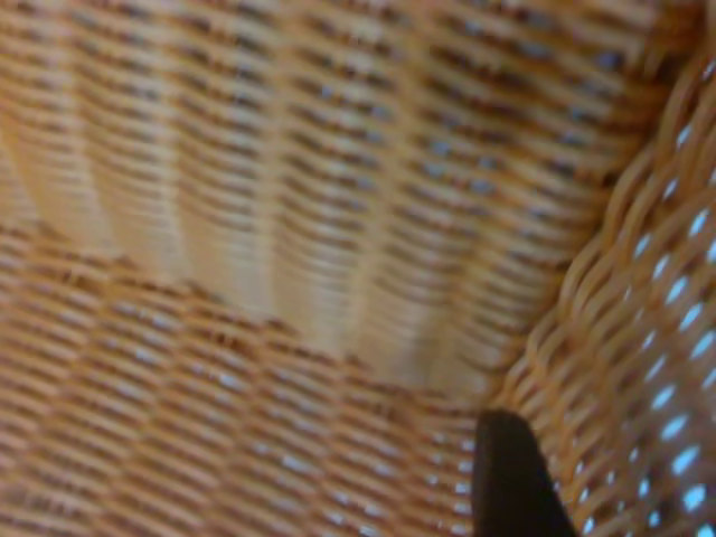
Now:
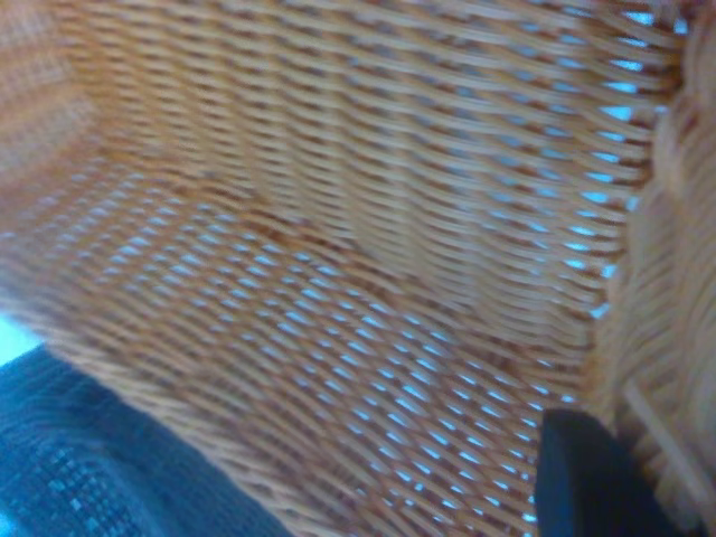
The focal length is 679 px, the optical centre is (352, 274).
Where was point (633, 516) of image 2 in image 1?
on the gripper
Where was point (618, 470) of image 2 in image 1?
on the gripper
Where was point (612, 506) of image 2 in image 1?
on the gripper
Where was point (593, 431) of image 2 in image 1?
on the gripper
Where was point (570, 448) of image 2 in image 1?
on the gripper
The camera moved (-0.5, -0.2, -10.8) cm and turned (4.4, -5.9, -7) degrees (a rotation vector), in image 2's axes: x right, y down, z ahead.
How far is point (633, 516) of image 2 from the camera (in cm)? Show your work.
In image 1: it moves with the camera, so can't triangulate
Depth ~ 8.8 cm
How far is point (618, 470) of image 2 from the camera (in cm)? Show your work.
In image 1: it moves with the camera, so can't triangulate
Depth ~ 9.9 cm
